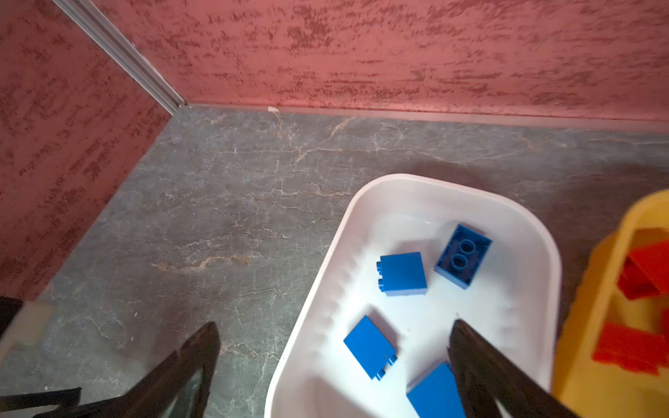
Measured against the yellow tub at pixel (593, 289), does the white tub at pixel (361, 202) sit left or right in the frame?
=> Left.
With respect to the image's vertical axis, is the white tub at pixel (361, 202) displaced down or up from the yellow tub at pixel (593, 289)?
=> Up.
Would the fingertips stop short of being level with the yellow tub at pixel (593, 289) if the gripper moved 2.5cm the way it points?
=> Yes.
